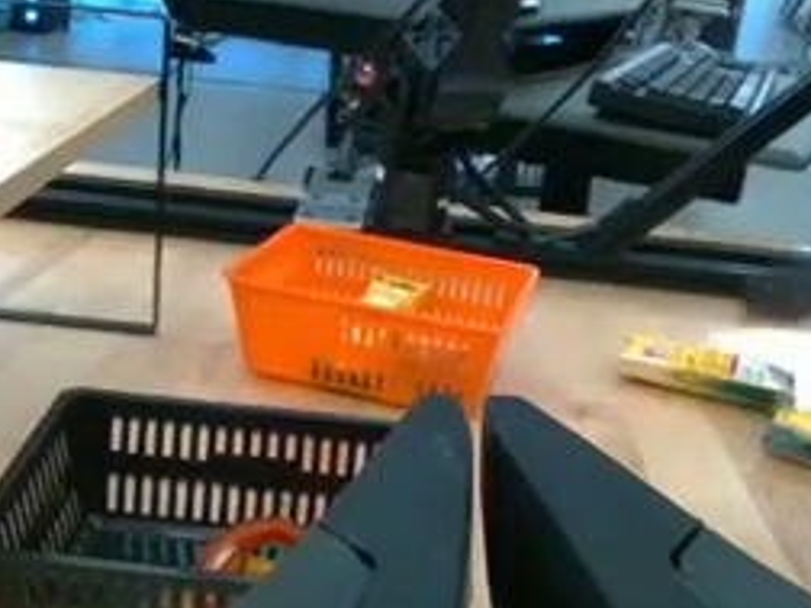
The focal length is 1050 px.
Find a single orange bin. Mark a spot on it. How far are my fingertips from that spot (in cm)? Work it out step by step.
Where the fingertips would meet: pixel (465, 431), depth ≈ 11.0 cm
Single orange bin: pixel (378, 313), depth ≈ 53.8 cm
Ahead = object depth - fingertip depth = 53.8 - 11.0 = 42.8 cm
Right of the fingertips ≈ -0.5 cm
Down from the fingertips ≈ 1.4 cm
Straight-line distance = √(ahead² + right² + down²) = √(42.8² + (-0.5)² + 1.4²) = 42.8 cm
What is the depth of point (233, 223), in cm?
79.6
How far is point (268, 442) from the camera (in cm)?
41.6
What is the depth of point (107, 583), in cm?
31.5
